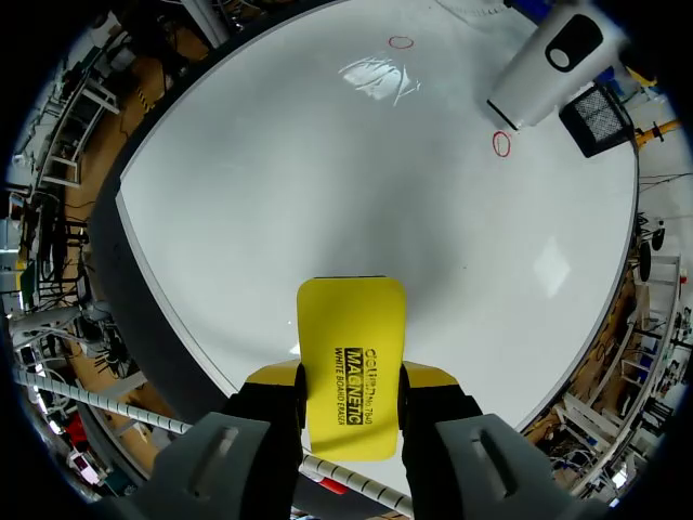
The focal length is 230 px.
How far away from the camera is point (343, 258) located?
0.537ft

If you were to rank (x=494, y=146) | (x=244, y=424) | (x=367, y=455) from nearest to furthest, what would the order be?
(x=244, y=424) < (x=367, y=455) < (x=494, y=146)

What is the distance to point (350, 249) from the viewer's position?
6.43 inches

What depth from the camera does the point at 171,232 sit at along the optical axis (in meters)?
0.168

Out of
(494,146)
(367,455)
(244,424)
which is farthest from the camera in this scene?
(494,146)

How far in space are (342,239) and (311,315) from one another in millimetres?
81

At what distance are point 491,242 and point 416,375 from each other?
131 millimetres

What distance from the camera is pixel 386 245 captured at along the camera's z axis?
6.40 inches

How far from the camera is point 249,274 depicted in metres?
0.166

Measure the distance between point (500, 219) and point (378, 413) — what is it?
0.170 metres

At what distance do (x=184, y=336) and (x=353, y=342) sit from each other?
7.25 inches

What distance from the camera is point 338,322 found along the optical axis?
92mm

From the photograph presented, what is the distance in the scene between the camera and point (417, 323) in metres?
0.163

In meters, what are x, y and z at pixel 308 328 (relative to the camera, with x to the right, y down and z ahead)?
(-0.019, 0.027, 0.093)

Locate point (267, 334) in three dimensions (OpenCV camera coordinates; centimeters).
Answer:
(-6.7, 5.4, 16.6)

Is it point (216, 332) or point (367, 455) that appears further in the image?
point (216, 332)

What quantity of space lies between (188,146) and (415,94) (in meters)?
0.229

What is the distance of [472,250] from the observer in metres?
0.161

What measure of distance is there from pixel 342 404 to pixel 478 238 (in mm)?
151

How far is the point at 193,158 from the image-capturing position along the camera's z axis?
16.7 centimetres

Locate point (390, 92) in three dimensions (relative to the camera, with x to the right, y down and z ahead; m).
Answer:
(0.034, -0.155, 0.160)

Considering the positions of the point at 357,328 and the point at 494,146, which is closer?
the point at 357,328

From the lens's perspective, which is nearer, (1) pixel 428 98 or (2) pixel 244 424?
(2) pixel 244 424
